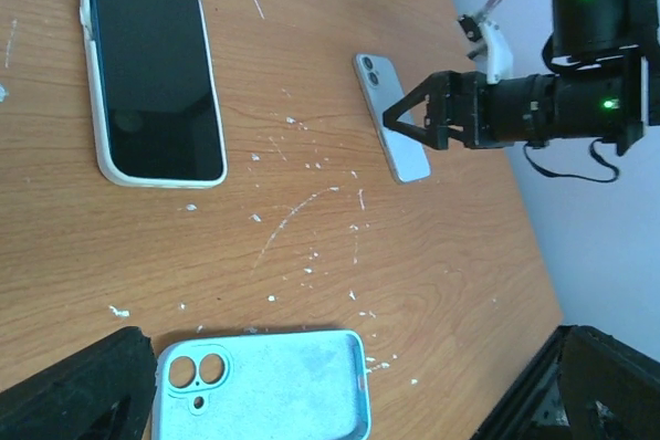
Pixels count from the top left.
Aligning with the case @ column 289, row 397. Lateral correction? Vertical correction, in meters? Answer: 0.042 left and 0.159 down
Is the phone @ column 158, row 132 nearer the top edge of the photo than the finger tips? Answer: yes
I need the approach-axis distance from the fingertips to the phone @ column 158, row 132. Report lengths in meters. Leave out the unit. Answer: 0.171
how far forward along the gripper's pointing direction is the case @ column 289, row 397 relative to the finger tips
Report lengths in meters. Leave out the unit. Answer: 0.122
